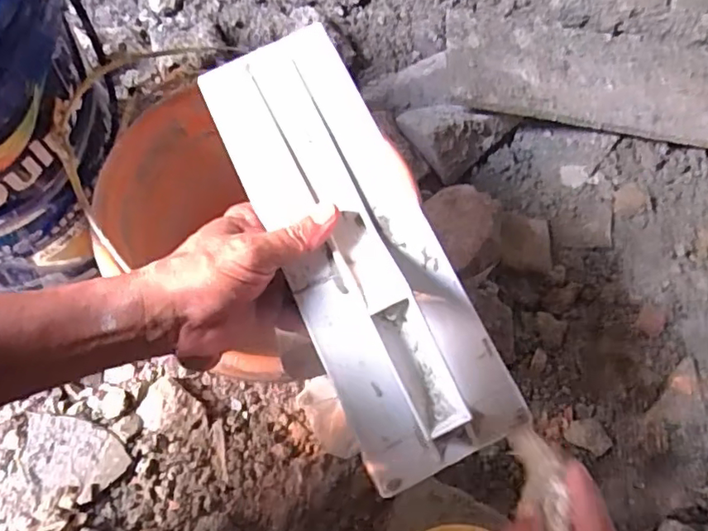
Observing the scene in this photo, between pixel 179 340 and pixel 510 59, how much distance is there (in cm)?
64.5

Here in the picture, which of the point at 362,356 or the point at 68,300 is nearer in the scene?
the point at 68,300

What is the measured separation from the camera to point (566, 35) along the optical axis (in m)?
0.866

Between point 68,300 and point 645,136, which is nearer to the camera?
point 68,300

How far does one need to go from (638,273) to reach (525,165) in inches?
8.41

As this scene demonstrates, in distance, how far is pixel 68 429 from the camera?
2.025ft

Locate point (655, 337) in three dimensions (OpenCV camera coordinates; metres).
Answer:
(0.365, 0.088, 0.691)

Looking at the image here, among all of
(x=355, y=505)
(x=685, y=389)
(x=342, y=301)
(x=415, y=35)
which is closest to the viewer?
(x=342, y=301)

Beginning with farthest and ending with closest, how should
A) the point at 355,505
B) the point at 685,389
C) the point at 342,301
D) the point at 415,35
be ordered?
1. the point at 415,35
2. the point at 685,389
3. the point at 355,505
4. the point at 342,301

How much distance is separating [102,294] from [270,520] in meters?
0.367

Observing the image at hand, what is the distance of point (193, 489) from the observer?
2.001 feet

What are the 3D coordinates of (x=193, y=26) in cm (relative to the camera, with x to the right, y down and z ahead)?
(-23.2, -34.8, 85.7)

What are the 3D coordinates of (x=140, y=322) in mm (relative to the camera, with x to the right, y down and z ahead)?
(-122, 33, 339)

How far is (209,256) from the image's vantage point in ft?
1.123

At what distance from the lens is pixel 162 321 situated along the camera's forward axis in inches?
13.42

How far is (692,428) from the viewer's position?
0.636 meters

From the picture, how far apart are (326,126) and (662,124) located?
621 millimetres

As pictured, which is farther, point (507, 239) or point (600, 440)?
point (507, 239)

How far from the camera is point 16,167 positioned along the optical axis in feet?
1.519

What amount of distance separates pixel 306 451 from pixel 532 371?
10.63 inches

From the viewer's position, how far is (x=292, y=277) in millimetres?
376

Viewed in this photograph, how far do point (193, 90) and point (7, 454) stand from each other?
1.348 feet

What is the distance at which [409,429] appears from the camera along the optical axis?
0.388 meters
